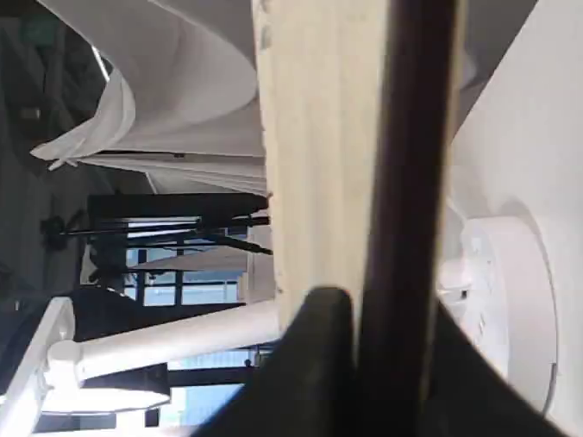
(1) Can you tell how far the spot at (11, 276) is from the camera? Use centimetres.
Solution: Around 530 cm.
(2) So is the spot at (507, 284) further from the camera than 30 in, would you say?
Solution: no
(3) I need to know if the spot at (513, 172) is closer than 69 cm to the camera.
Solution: yes
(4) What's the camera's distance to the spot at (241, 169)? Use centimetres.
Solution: The camera is 268 cm from the spot at (241, 169).
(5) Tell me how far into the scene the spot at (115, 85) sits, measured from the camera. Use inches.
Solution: Close to 88 in.
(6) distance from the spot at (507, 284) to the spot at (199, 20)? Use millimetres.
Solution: Best guess: 1509 mm.
